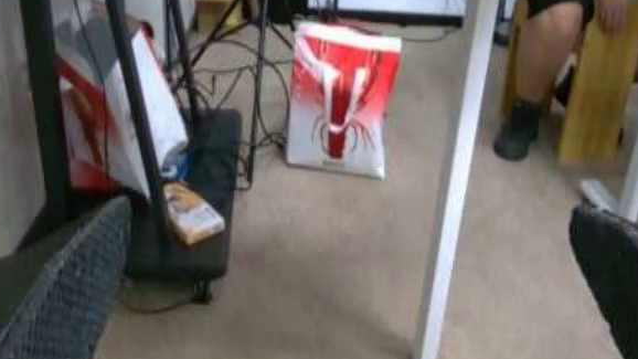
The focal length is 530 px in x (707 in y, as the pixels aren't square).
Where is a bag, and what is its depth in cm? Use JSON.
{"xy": [346, 66], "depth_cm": 145.5}
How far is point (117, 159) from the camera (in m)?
1.133
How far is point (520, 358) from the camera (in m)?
1.019
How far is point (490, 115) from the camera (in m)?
1.985
